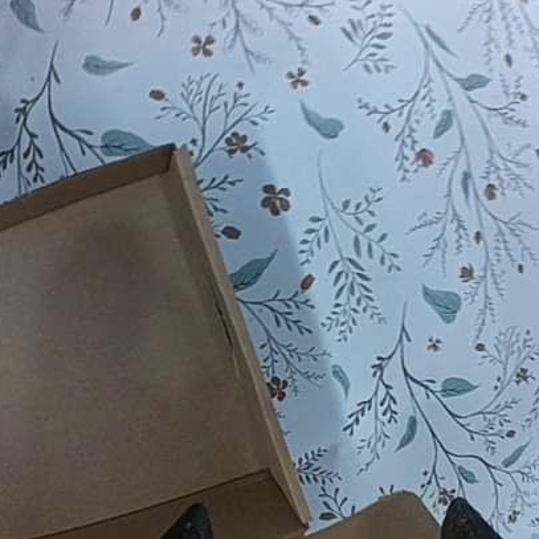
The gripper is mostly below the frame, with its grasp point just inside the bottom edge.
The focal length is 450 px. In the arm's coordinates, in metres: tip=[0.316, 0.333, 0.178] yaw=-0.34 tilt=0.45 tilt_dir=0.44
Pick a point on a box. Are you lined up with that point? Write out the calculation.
Box: pixel (82, 396)
Where the gripper would land: (231, 358)
Gap right in the image: about -0.084 m
Gap up in the image: about -0.016 m
Image right, in the arm's axes = (cos(yaw), sin(yaw)) = (cos(-0.34), sin(-0.34)) = (0.943, -0.333)
Image up, in the arm's axes = (-sin(yaw), cos(yaw)) = (0.333, 0.943)
Move = gap right * image right + gap up * image up = -0.084 * (0.943, -0.333) + (-0.016) * (0.333, 0.943) = (-0.085, 0.013) m
Goal = tip + move = (0.316, 0.333) + (-0.085, 0.013) = (0.231, 0.346) m
Length of the move = sqrt((-0.085)^2 + 0.013^2) = 0.086 m
Lined up (within 0.02 m)? 0.086 >= 0.02, so no
